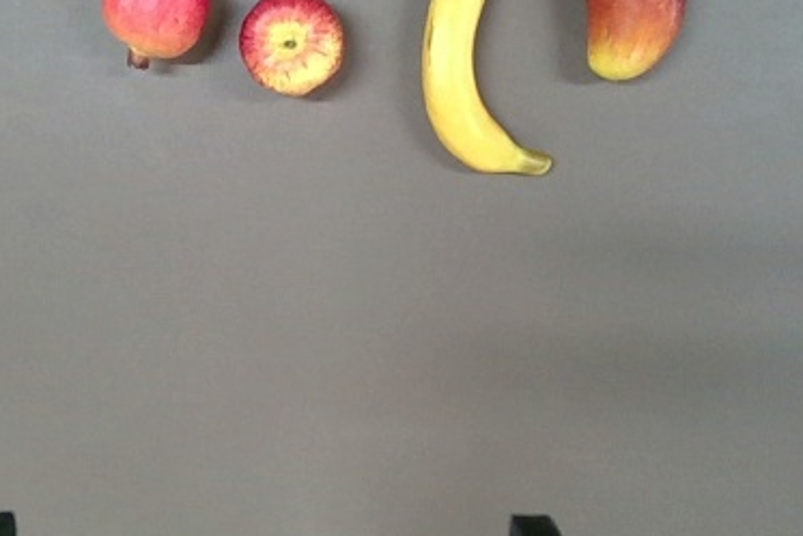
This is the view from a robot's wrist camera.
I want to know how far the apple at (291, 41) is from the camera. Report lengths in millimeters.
About 570 millimeters
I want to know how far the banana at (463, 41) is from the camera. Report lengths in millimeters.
About 583 millimeters
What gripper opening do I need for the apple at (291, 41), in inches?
About 2.8 inches
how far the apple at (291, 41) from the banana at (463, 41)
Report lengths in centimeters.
About 12.1 centimeters
